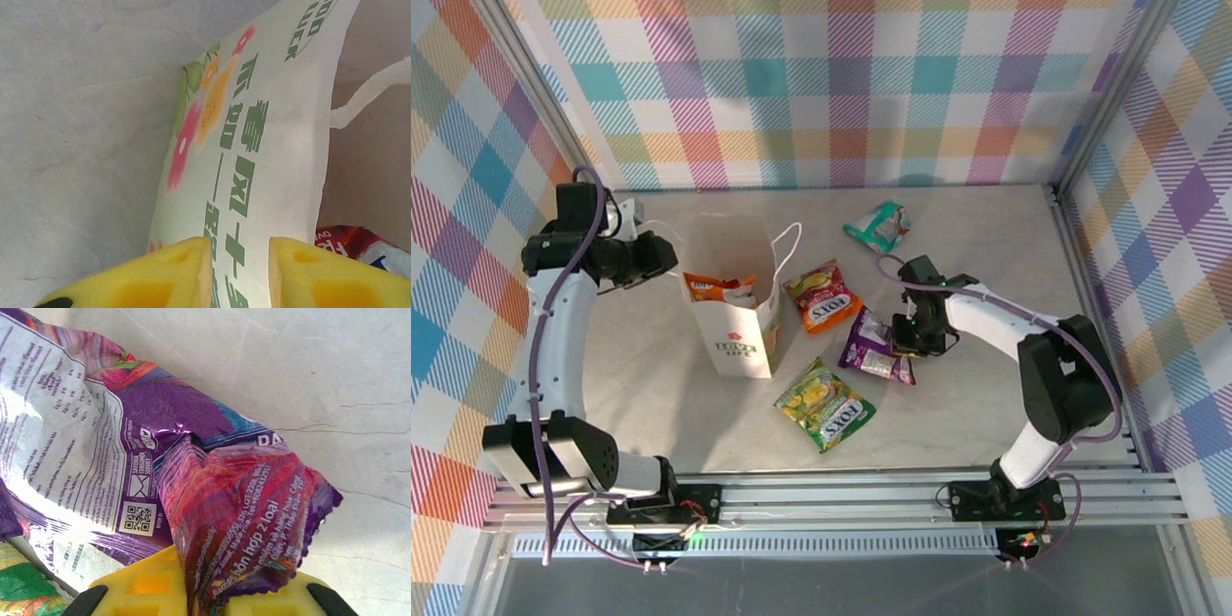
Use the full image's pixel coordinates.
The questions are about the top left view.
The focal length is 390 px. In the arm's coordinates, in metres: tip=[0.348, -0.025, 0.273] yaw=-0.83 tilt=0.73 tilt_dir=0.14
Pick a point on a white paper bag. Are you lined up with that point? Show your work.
White paper bag: pixel (253, 130)
Where the gripper would land if lowered vertically: (100, 190)
Offset right in the picture ≈ 0.027 m
Offset up in the picture ≈ 0.035 m
Picture right, in the arm's axes = (cos(yaw), sin(yaw)) = (cos(-0.83), sin(-0.83)) = (0.675, -0.738)
Picture up, in the arm's axes = (-sin(yaw), cos(yaw)) = (0.738, 0.675)
Move = offset right * picture right + offset up * picture up = 0.027 * (0.675, -0.738) + 0.035 * (0.738, 0.675) = (0.044, 0.004) m
New position = tip + move = (0.348, -0.025) + (0.044, 0.004) = (0.392, -0.021) m
Length of the move = sqrt(0.044^2 + 0.004^2) = 0.044 m
Lined up (within 0.02 m)? 0.044 >= 0.02, so no
